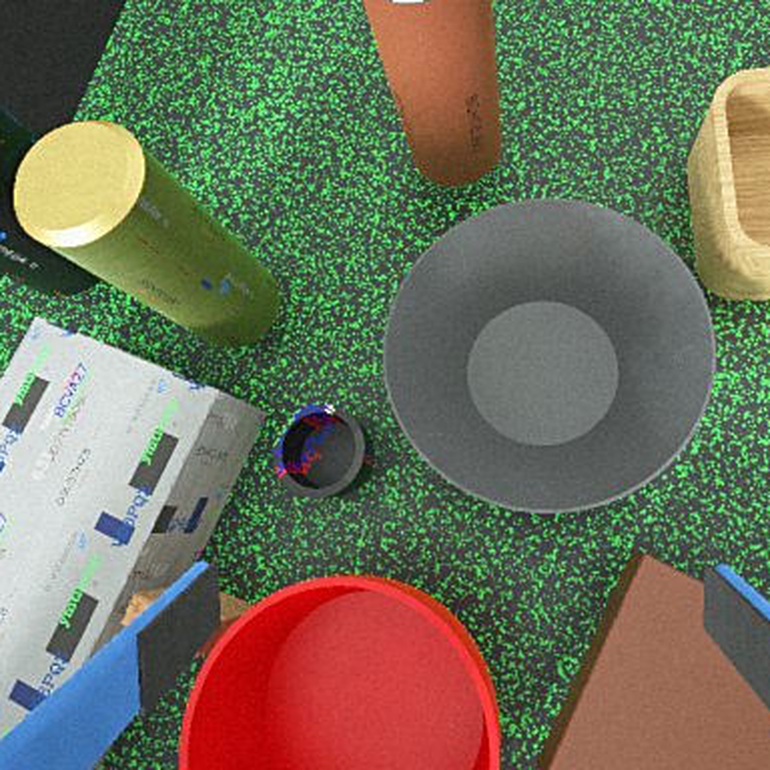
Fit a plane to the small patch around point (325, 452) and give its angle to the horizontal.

around 0 degrees

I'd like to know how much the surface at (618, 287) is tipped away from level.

around 52 degrees

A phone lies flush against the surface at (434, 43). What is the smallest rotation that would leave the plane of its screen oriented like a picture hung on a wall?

around 0 degrees

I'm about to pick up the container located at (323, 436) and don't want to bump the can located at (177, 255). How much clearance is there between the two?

around 6 cm

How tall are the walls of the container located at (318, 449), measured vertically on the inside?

around 2 cm

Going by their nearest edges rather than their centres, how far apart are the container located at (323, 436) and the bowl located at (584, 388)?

around 3 cm

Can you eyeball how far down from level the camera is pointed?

around 71 degrees

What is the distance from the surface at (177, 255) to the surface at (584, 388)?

around 20 cm

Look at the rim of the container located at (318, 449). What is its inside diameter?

around 4 cm

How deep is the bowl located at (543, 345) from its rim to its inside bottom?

around 4 cm

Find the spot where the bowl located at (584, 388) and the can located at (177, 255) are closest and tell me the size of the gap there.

around 8 cm

